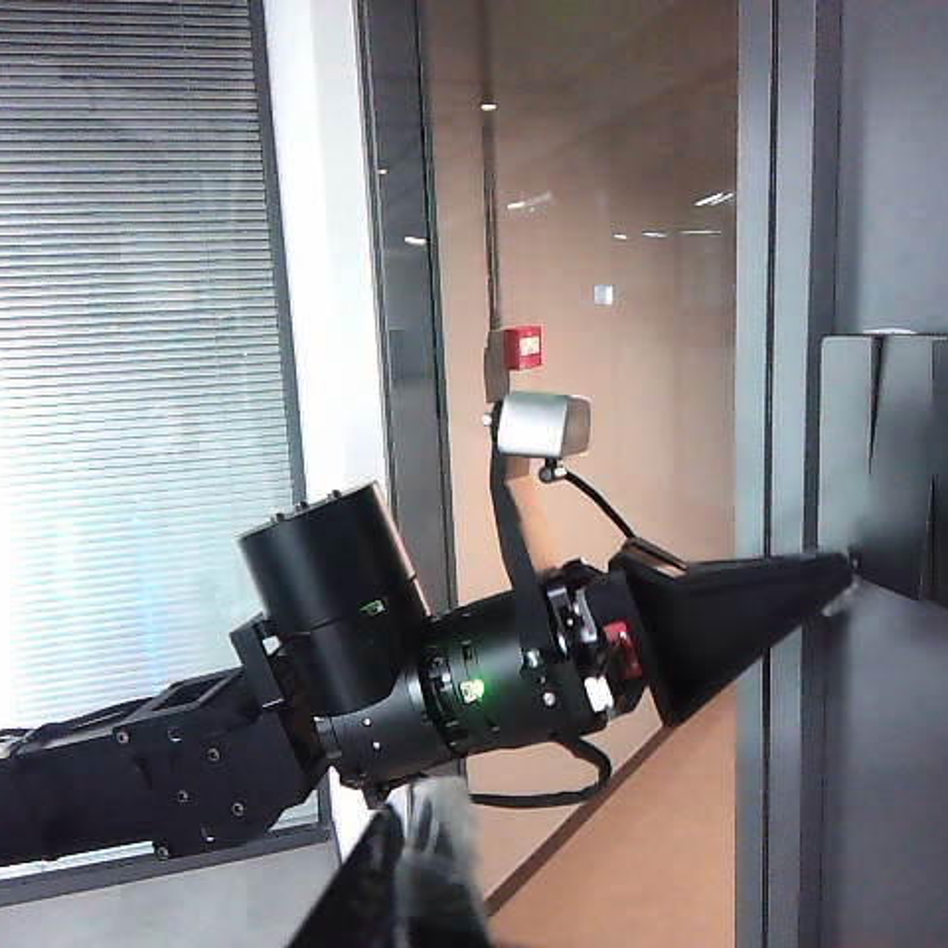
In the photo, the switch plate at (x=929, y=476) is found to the right of the gripper.
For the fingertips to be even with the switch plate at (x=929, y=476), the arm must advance 186 millimeters.
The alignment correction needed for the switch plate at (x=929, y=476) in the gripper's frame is 144 millimeters right and 71 millimeters down.
